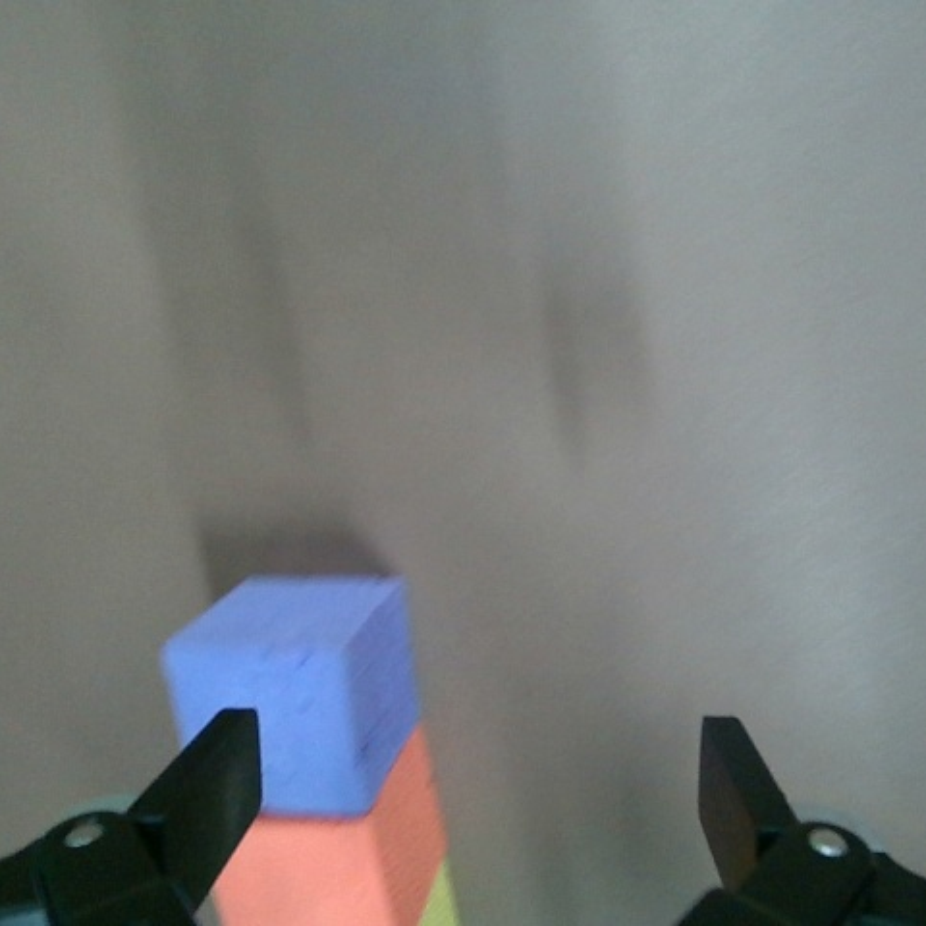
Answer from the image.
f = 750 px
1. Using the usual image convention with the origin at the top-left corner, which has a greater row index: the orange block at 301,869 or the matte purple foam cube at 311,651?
the orange block
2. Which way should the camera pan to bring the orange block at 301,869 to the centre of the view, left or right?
left
